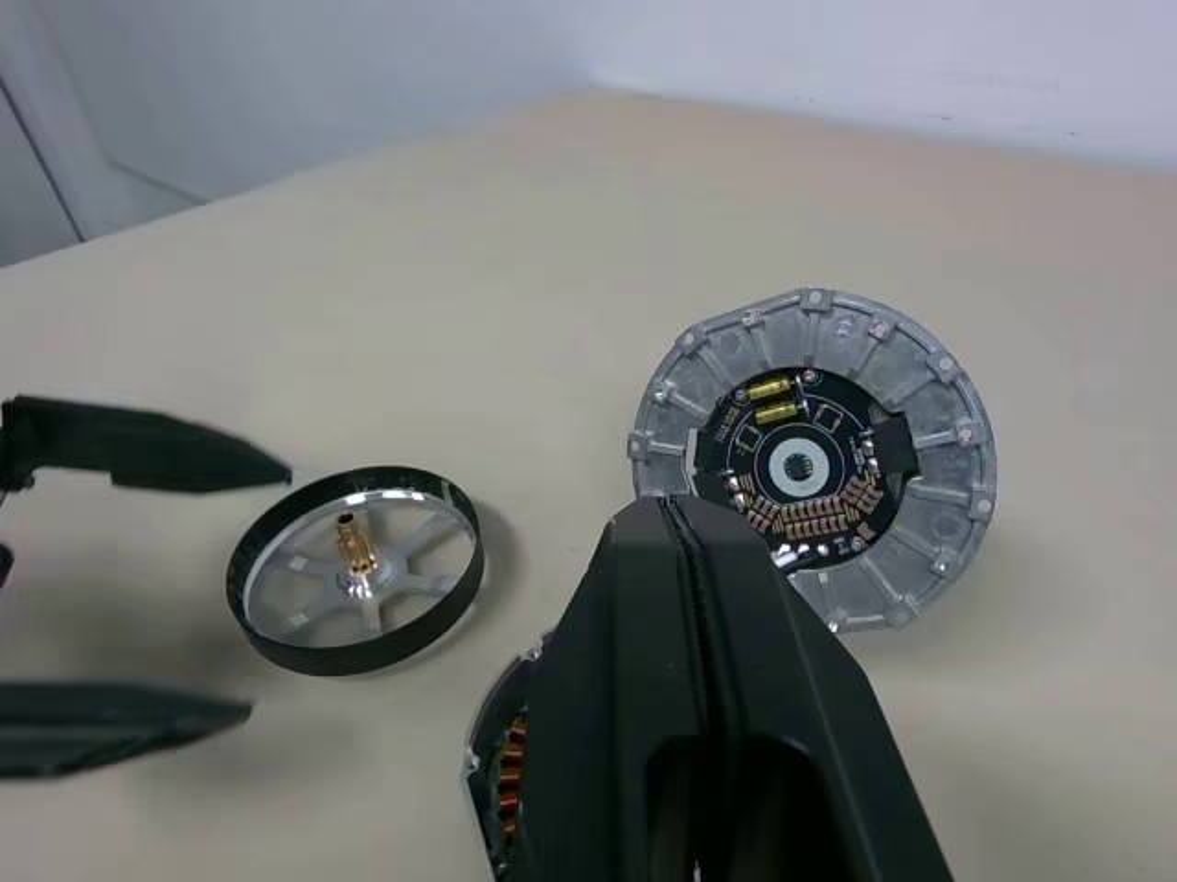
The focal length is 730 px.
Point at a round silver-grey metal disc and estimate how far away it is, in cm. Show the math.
Position in the image: (300, 598)
Edges: (245, 613), (470, 523)
Size in pixels = √((470 − 245)² + (613 − 523)²) = 242 px
Physical size ≈ 8.2 cm
Depth = focal length × physical size ÷ size in pixels = 730 × 8.2 ÷ 242 = 24.7 cm
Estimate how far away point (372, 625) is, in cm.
23.6
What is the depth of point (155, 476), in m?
0.214
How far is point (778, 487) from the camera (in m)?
0.195
